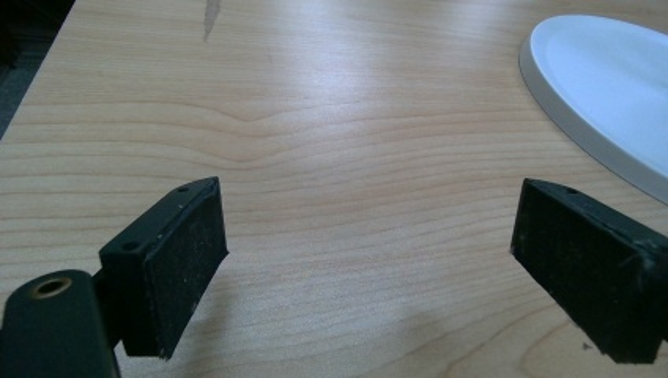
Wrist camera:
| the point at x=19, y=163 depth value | 0.128 m |
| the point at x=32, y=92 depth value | 0.150 m |
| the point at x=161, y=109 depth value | 0.157 m |
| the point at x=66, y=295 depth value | 0.056 m |
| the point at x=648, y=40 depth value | 0.281 m |
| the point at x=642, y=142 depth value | 0.188 m |
